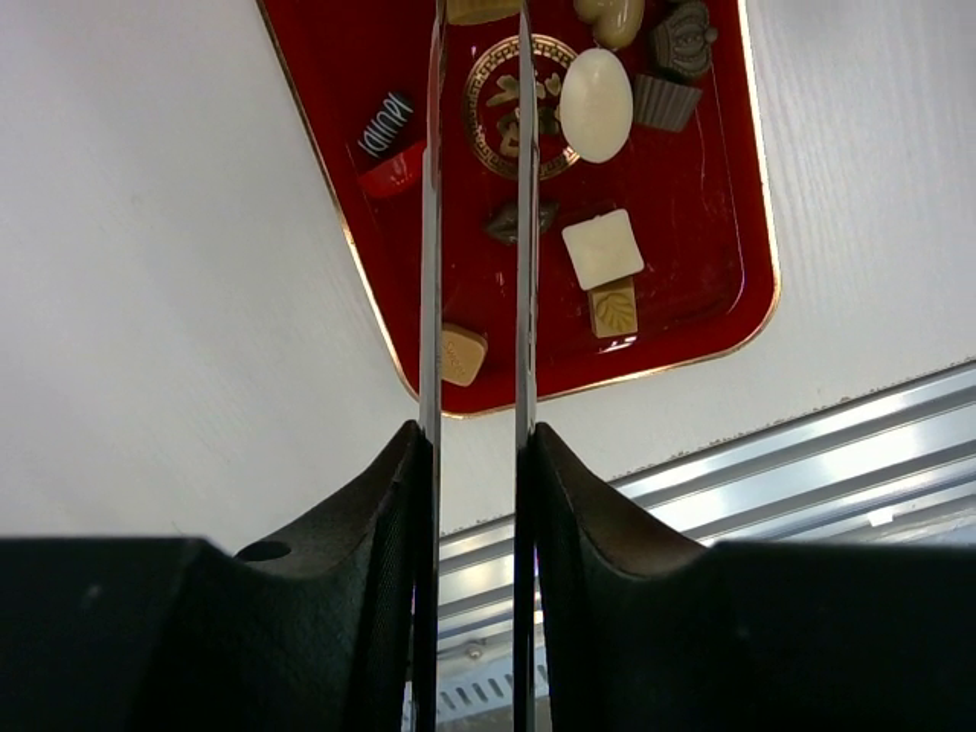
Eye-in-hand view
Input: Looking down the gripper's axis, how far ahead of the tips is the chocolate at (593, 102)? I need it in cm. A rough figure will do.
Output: 14
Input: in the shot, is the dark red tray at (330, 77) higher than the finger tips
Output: yes
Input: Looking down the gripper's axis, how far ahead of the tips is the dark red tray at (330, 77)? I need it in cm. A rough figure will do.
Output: 16
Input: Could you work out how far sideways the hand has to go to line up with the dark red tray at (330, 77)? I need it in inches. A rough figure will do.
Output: left 2
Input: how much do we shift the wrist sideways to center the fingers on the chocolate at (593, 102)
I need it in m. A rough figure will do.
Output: right 0.04
